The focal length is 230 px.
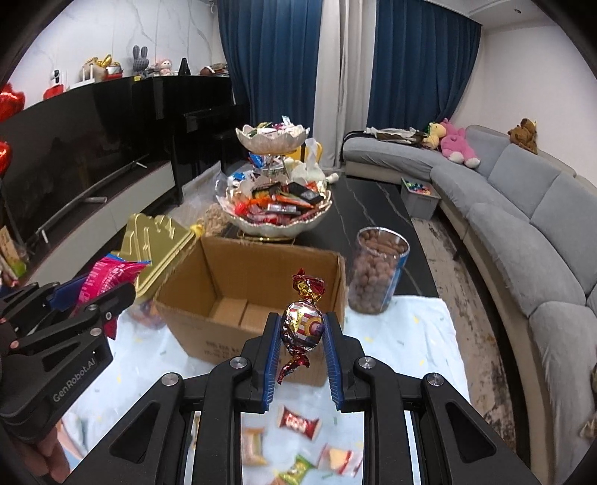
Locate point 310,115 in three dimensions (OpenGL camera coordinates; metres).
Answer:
(0.090, 1.516, -2.145)

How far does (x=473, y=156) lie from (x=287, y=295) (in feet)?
7.247

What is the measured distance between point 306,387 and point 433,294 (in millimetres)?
357

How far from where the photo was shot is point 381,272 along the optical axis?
372mm

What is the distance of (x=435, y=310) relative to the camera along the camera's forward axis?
423 millimetres

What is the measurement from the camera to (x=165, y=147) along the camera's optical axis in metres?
1.390

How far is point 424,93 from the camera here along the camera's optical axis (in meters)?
1.795

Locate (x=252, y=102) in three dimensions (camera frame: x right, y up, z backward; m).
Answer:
(-0.566, 1.732, -2.126)

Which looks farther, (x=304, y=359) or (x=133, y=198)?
(x=133, y=198)

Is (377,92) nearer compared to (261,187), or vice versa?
(261,187)

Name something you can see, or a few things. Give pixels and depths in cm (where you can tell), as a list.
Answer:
- cardboard box (231, 276): 39.0 cm
- grey sofa (522, 231)
- round foil-wrapped candy (302, 325): 11.0 cm
- pink packet (108, 276): 12.3 cm

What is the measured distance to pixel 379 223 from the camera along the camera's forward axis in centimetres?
70.6

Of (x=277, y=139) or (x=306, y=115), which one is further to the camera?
(x=306, y=115)

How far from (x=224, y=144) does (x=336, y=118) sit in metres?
1.218

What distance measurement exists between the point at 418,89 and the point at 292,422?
9.350ft

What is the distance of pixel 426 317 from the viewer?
407 millimetres

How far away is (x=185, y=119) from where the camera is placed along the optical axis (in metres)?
1.245

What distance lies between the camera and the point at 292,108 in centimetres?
211.5
